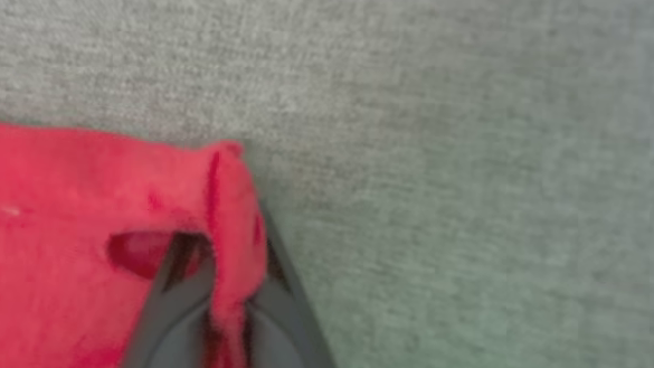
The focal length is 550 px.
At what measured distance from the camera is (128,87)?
3.70 inches

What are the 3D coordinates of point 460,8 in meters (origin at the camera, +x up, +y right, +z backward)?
(0.030, 0.022, -0.099)

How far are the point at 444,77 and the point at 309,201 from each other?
0.031 metres

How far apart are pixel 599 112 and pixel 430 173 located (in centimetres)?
2.9

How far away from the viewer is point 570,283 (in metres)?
0.098

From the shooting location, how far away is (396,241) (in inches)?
3.79

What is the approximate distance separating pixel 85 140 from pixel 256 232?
0.036m

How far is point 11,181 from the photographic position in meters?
0.087

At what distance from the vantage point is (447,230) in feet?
0.319

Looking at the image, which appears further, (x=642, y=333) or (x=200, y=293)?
(x=642, y=333)

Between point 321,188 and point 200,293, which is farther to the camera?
point 321,188

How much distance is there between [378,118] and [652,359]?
59 mm

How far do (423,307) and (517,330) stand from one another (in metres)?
0.016

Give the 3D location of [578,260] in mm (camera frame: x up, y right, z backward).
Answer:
(-12, 41, -99)

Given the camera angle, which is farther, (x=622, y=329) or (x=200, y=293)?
(x=622, y=329)

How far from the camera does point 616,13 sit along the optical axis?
0.101 m

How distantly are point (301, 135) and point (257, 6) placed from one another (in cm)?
2.5

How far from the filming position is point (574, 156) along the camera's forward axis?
9.9 cm

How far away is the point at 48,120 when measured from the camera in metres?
0.093

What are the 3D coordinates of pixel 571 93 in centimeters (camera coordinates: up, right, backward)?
(1.5, 4.0, -10.0)

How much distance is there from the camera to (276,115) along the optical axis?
0.096 meters
